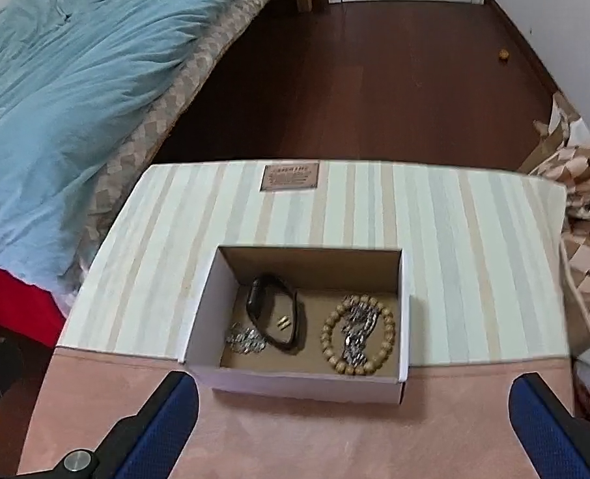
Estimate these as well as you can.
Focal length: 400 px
Operator: What is the depth value of the spot at (240, 98) in centimeters?
Robot: 153.1 centimeters
Operator: What is the depth value of the spot at (192, 95) in centimeters?
Robot: 83.2 centimeters
Operator: What is the depth value of the spot at (587, 384) in centimeters?
Robot: 55.8 centimeters
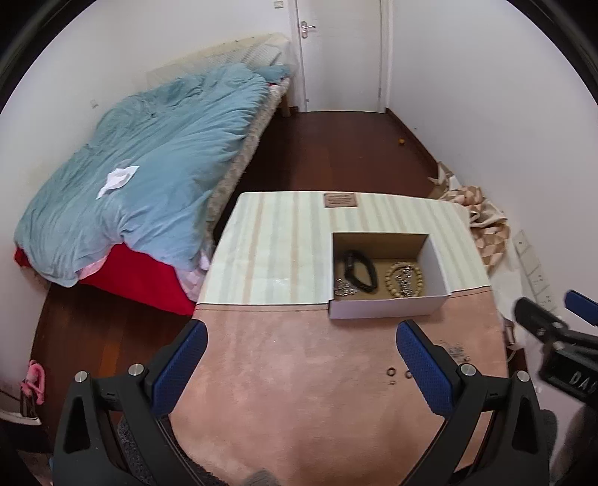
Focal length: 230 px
Operator: What is the depth value of the spot at (245, 219) in centimeters?
Robot: 49.7 centimeters
Operator: What is the depth value of the spot at (205, 293) in centimeters?
Robot: 38.9 centimeters
Operator: What is the depth value of the spot at (139, 173) in centimeters?
Robot: 39.5 centimeters
